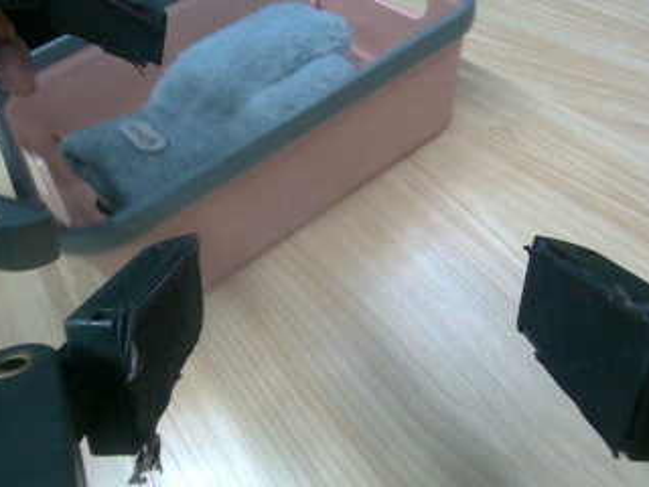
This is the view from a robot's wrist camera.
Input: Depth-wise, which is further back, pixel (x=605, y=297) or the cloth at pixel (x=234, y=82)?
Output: The cloth at pixel (x=234, y=82) is more distant.
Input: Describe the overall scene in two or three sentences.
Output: A pink plastic basket with a grey-blue rim sits on a light wood-grain surface, holding a fluffy grey-blue fabric item. Dark gripper fingers with worn, frayed padding reach in from the left and right edges. Another dark gripper-like part is partly visible at the top left.
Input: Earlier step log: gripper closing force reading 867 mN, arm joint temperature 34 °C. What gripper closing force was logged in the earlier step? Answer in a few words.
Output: 867 mN
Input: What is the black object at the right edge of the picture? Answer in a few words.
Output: A gripper finger
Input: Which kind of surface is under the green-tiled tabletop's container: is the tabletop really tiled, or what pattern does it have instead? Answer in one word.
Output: Woodgrain
